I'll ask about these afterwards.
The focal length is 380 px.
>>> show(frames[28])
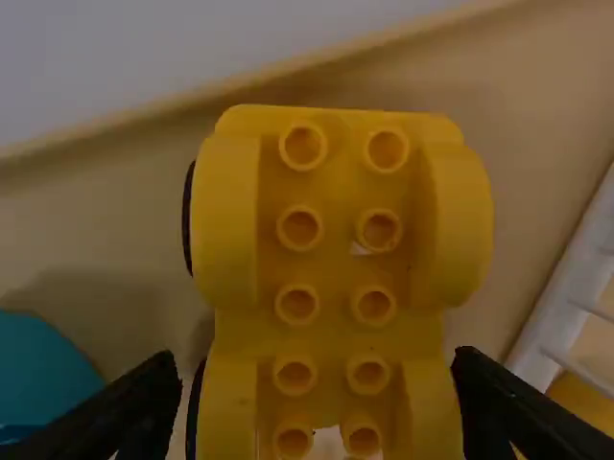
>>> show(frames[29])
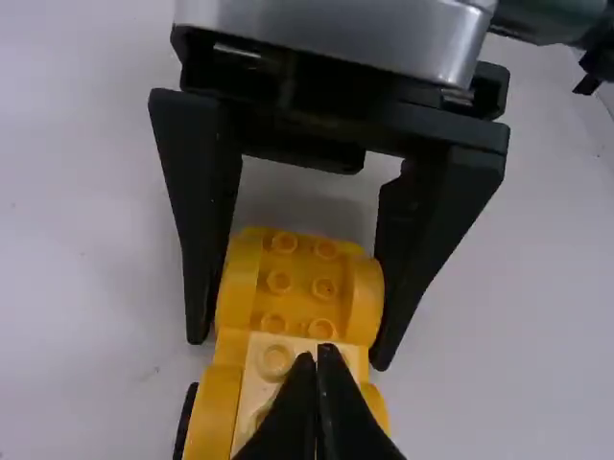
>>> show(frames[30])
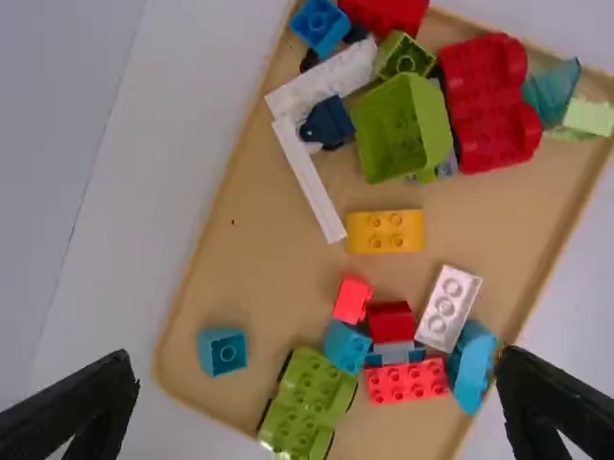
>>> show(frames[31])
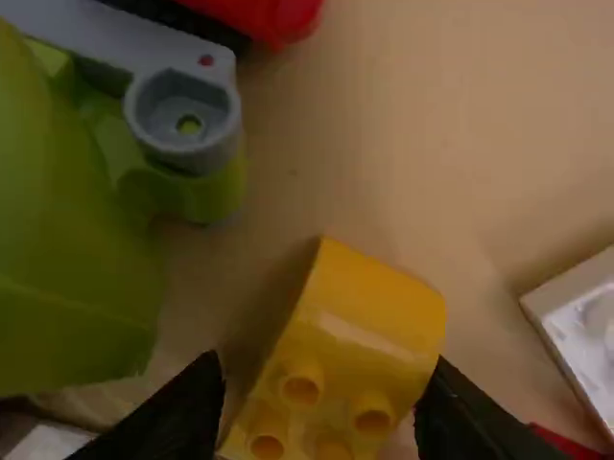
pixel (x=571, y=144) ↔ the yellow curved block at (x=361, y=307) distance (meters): 0.056
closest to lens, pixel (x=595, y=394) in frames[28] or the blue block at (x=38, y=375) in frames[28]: blue block at (x=38, y=375) in frames[28]
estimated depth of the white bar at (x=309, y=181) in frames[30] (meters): 0.269
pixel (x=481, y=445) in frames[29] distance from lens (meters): 0.139
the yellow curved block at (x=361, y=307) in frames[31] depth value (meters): 0.076
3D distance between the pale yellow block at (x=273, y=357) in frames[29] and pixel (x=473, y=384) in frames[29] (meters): 0.093
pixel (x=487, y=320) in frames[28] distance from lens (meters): 0.106
